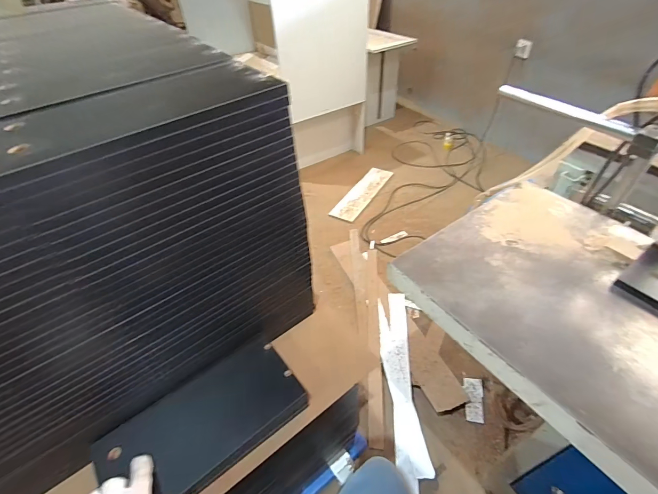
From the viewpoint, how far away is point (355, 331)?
1.290 meters

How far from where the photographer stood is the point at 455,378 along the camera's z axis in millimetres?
1130

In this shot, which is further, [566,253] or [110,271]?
[566,253]

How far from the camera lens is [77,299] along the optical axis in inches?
14.80

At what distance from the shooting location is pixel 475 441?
1.024 metres

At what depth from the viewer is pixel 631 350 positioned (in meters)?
0.395

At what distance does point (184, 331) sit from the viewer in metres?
0.501

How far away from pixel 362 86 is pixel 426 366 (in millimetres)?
1573

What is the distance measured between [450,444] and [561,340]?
78.5 centimetres

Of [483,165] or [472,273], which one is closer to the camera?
[472,273]

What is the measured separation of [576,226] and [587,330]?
0.201 meters

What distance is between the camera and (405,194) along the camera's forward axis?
188.8 cm

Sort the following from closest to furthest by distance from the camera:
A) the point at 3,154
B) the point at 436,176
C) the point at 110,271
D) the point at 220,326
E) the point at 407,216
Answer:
1. the point at 3,154
2. the point at 110,271
3. the point at 220,326
4. the point at 407,216
5. the point at 436,176

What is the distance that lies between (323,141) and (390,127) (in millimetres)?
624

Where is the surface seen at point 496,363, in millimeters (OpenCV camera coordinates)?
(200, 140, 400)

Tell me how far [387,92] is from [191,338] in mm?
2369

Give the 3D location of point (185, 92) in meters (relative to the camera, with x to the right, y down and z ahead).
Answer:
(-0.169, -0.182, 0.392)

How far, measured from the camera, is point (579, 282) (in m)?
0.474

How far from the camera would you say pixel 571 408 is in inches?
13.97

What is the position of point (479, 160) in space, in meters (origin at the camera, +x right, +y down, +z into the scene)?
(0.934, -0.539, 2.078)

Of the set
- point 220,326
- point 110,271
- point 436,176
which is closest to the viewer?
point 110,271

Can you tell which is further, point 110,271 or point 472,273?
point 472,273

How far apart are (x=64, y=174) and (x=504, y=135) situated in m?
2.382
